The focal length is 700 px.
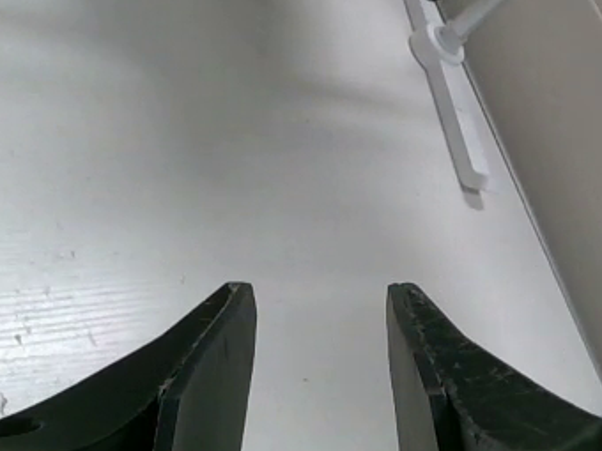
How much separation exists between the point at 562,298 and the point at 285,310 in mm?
367

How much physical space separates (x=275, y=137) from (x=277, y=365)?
0.186 m

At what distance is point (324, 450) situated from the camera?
43.6cm

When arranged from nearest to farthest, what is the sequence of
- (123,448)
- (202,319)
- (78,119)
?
1. (123,448)
2. (202,319)
3. (78,119)

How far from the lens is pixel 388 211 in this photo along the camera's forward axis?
0.587 m

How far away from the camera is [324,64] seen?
0.628m

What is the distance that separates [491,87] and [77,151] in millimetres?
570

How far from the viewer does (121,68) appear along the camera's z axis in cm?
47.7

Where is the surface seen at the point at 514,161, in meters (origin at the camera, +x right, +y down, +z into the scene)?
(0.256, -0.076, 0.815)

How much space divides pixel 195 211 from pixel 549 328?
1.267 feet

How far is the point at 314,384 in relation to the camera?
45.5 centimetres

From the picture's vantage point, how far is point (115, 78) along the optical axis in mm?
470

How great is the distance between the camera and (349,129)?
60.6 centimetres

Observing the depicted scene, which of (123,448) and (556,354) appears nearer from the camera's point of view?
(123,448)

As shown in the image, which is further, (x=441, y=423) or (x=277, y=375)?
(x=277, y=375)

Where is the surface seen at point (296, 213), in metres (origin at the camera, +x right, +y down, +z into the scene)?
(-0.003, -0.009, 0.517)

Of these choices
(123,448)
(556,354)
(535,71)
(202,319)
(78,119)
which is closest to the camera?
(123,448)

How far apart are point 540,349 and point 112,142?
16.83 inches

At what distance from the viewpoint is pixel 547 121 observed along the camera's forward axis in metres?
0.785

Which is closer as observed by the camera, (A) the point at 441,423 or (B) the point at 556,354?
(A) the point at 441,423

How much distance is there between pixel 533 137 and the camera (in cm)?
79.8

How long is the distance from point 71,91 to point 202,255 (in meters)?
0.132

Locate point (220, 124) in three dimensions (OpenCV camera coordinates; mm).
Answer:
(-58, -74, 510)
